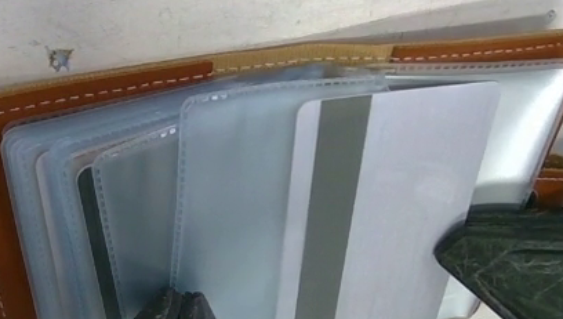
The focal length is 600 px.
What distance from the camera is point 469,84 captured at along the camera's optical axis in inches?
5.88

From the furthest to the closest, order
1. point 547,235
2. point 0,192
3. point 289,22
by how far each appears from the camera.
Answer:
point 547,235 → point 289,22 → point 0,192

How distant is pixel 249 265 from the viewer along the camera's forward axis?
149mm

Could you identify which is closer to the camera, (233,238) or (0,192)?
(0,192)

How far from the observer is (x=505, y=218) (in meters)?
0.169

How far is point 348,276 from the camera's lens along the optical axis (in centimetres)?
16.5

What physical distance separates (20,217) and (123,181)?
2.4 centimetres

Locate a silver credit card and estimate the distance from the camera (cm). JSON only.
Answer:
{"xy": [418, 220], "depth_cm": 16.4}

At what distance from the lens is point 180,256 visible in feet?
0.456

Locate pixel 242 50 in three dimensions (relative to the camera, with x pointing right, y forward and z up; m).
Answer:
(-0.009, 0.136, 0.024)

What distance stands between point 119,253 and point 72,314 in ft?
0.068

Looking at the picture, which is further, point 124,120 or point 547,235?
point 547,235

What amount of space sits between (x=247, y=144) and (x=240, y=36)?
23mm

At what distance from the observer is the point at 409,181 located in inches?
6.15

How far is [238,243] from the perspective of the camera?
14.5cm

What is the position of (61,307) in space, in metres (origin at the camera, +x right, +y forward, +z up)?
(-0.052, 0.133, -0.035)

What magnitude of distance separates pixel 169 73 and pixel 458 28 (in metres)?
0.079

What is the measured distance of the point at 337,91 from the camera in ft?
0.450
